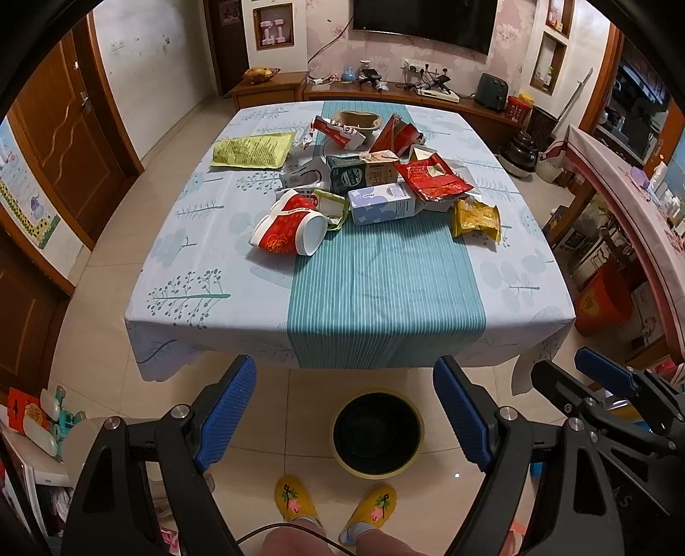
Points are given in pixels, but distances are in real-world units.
the spot at column 198, row 339 to the spot at column 412, row 139 dist: 44 centimetres
the spot at column 477, row 147 to the spot at column 272, row 163 depth separation: 7 centimetres
real distance the spot at column 272, row 163 to the spot at column 136, row 356: 40 centimetres
measured depth of the spot at column 221, row 107: 225 centimetres
d(the spot at column 221, row 107, the spot at column 145, row 182): 143 centimetres
